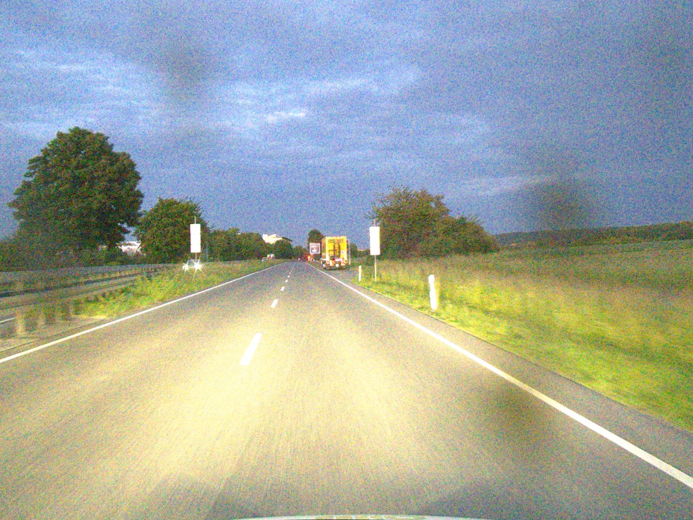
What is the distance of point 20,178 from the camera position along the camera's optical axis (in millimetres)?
65416

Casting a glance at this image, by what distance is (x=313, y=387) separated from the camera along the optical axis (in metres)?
8.53

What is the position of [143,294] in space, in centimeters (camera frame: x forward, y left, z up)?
(2438, 711, -115)

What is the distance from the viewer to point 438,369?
986 cm

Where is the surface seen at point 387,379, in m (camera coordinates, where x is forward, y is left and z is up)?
(9.00, -0.52, -1.47)

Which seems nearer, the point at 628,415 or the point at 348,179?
the point at 628,415

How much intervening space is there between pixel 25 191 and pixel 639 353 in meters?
64.4

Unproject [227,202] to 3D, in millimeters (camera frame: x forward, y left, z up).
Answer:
(43756, 7500, 3464)

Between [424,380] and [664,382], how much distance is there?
2.91m

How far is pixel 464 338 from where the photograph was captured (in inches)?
536

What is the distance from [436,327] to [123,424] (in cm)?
1000

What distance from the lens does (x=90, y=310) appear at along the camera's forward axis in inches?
700

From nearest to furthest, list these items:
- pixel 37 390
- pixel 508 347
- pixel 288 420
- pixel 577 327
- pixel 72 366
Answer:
pixel 288 420 < pixel 37 390 < pixel 72 366 < pixel 508 347 < pixel 577 327

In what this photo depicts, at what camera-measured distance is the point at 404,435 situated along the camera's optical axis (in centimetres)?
625

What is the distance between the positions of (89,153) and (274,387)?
200ft

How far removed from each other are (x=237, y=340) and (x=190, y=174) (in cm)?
3176

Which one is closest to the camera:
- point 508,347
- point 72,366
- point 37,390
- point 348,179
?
point 37,390

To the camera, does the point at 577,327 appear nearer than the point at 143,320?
Yes

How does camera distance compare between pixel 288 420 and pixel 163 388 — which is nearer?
pixel 288 420

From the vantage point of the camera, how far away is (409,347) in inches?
481

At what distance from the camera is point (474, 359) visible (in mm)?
10772

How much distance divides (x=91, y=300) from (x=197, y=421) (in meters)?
15.1

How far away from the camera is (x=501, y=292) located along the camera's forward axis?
66.9 feet
